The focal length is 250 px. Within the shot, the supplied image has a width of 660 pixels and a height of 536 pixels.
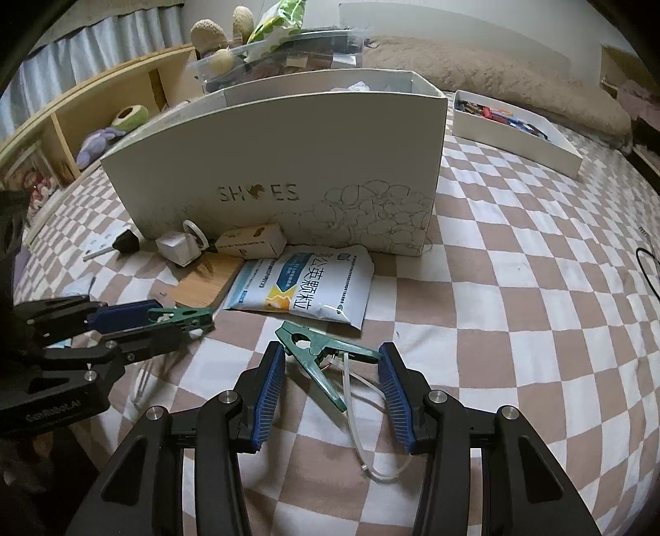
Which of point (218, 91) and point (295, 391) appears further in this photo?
point (218, 91)

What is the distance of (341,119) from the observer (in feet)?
0.379

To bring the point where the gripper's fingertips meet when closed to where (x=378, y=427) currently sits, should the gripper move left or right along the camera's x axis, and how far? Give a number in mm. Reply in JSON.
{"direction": "right", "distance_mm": 21}

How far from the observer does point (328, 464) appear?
98 mm

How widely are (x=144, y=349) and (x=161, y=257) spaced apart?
0.134 metres

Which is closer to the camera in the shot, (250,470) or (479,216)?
(250,470)

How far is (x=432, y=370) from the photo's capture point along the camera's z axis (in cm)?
12.5

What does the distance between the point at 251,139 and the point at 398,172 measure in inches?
3.58

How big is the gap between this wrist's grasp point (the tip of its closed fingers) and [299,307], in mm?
37

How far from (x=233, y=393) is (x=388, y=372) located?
61 millimetres

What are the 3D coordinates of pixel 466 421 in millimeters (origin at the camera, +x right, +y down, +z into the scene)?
(41, 42, 61)

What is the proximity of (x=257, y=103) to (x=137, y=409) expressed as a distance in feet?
0.660

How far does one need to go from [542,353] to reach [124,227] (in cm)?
44.5

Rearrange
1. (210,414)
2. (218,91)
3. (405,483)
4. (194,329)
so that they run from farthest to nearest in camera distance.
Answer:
(218,91)
(194,329)
(405,483)
(210,414)

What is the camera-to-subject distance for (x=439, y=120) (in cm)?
10.3

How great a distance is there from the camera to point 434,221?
204mm

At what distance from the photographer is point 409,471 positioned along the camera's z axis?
0.091m

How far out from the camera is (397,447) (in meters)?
0.100

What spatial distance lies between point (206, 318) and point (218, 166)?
0.338 feet

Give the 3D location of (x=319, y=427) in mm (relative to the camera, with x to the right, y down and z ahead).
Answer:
(-6, 70, 111)

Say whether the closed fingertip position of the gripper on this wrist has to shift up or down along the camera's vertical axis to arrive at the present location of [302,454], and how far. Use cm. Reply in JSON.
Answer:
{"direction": "down", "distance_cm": 4.6}

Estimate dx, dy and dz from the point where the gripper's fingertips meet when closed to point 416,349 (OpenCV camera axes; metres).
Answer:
(0.046, 0.000, 0.006)

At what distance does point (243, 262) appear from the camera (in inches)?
7.37

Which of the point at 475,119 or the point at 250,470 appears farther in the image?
the point at 475,119

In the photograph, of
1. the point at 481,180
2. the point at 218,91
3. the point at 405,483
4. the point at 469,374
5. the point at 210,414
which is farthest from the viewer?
the point at 218,91

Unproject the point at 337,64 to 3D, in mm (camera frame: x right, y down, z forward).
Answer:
(10, -420, 352)

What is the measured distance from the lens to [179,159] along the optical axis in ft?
0.483
